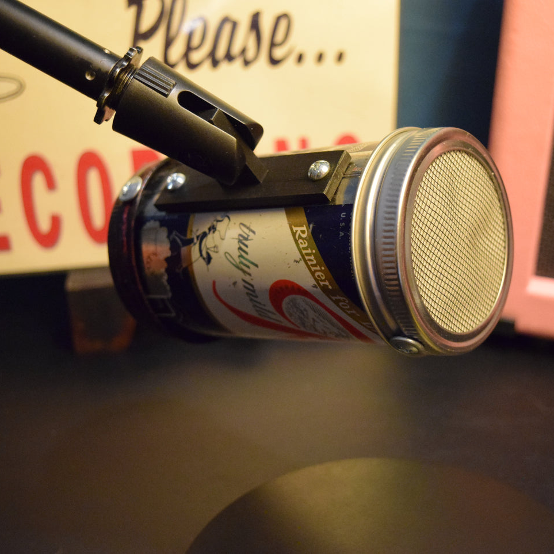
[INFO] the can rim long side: 6.5 centimetres.
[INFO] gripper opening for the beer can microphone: 5.8 centimetres.
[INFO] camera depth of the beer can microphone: 23.5 centimetres.
